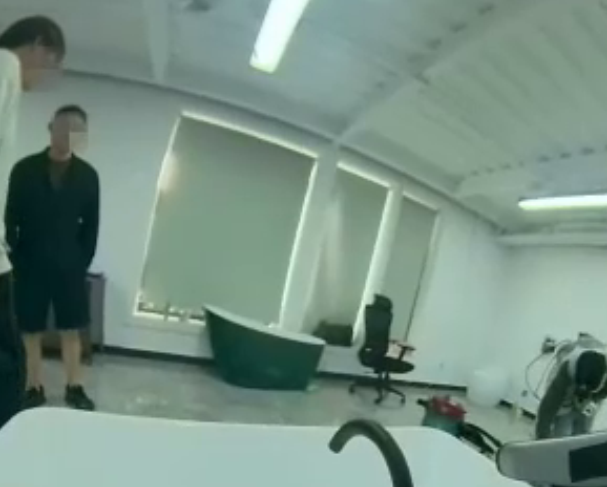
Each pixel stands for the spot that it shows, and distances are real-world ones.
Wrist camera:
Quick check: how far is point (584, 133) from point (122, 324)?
469 cm
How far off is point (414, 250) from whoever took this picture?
424 cm
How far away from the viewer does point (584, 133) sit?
222 cm
